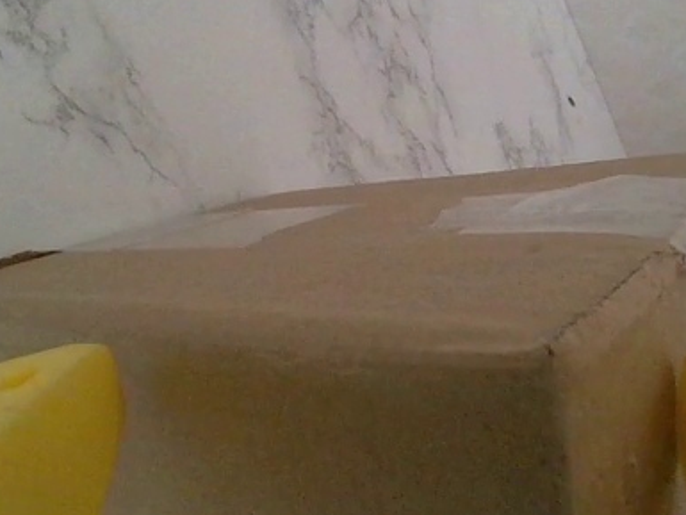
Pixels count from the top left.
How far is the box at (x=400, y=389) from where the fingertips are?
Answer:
0.024 m
